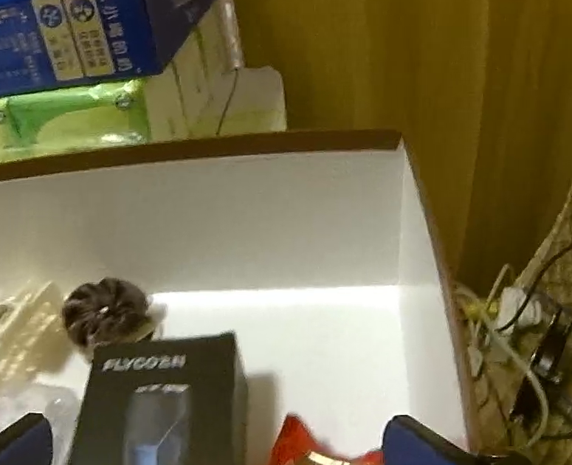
How far away does the point at (473,8) sit from the point where this was shot, in m? No need to be exact. Number only. Answer: 0.58
How far is the point at (206,25) from where the picture was taken, in m? No need to be exact. Number only. Answer: 0.51
What's the z-distance of the point at (398,267) from the camera, in m? No need to be exact. Number only. Answer: 0.33
Estimate the distance between the camera and the point at (167,40). (Unit: m) No need to be exact. Number only. Answer: 0.41
Relative to the camera, is the point at (562,97) nearer than the point at (313,269)? Yes or no? Answer: No.
